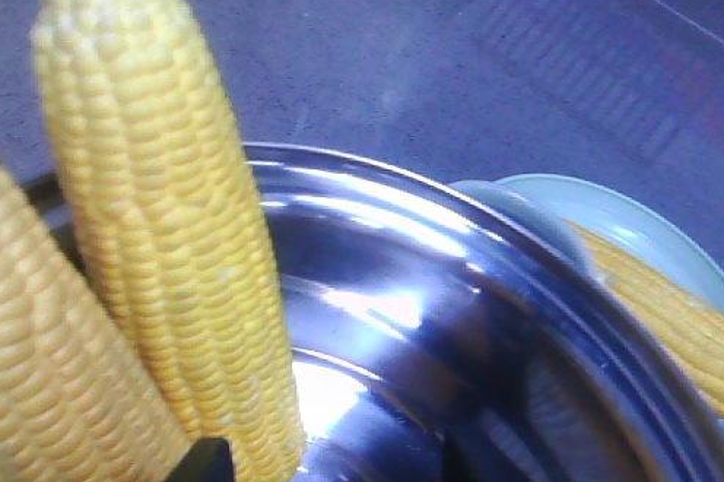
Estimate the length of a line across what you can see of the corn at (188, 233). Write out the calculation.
True size ≈ 4.5 cm
Edges: (85, 262), (262, 213)
Apparent size = √((262 - 85)² + (262 - 213)²) = 184 px
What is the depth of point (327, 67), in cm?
52.0
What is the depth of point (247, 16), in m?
0.528
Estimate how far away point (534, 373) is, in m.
0.241
